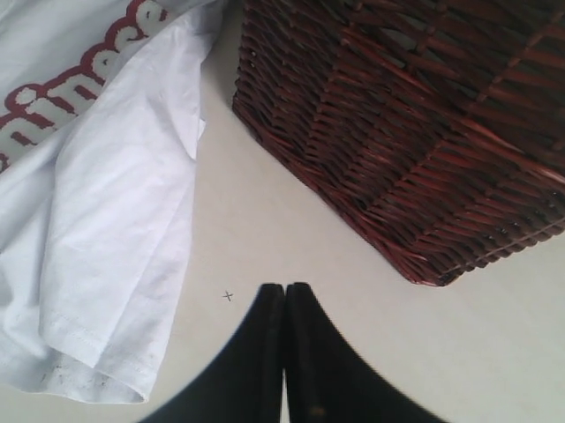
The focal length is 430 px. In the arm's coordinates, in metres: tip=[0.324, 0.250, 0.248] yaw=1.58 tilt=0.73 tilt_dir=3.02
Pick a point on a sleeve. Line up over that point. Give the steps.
Sleeve: pixel (115, 291)
Spot straight below the gripper: (238, 351)
Error right in the image ≈ -0.095 m
Error up in the image ≈ 0.039 m
Image right, in the arm's axes = (cos(yaw), sin(yaw)) = (cos(1.58), sin(1.58)) = (-0.009, 1.000)
Image up, in the arm's axes = (-sin(yaw), cos(yaw)) = (-1.000, -0.009)
Move = error right · image right + error up · image up = -0.095 · (-0.009, 1.000) + 0.039 · (-1.000, -0.009) = (-0.038, -0.095) m
Target = tip + move = (0.324, 0.250) + (-0.038, -0.095) = (0.286, 0.155) m
Distance to move = √((-0.038)² + (-0.095)²) = 0.102 m
Lined up already (within 0.02 m)? 0.102 ≥ 0.02, so no
